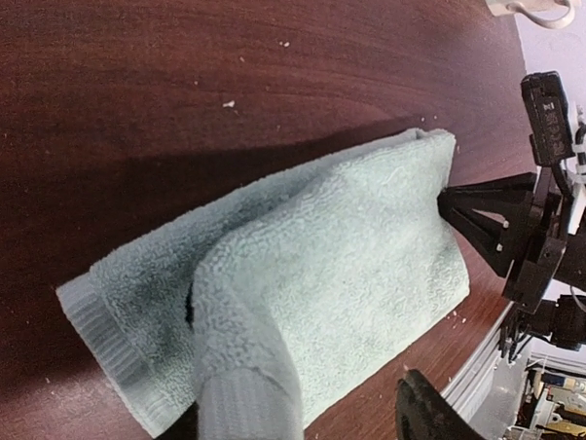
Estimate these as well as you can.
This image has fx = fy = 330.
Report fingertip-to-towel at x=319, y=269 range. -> 6.9 centimetres.
